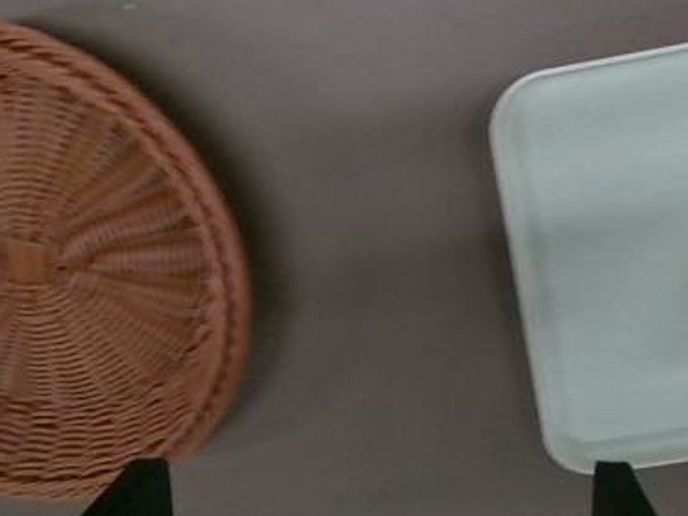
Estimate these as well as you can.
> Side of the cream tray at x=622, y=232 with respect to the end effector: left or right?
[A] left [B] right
B
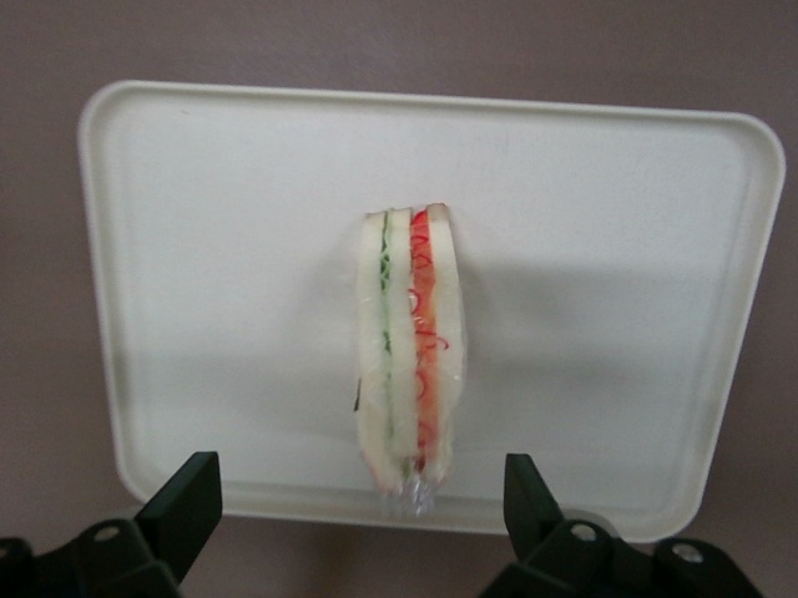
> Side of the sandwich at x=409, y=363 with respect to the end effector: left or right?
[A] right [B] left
A
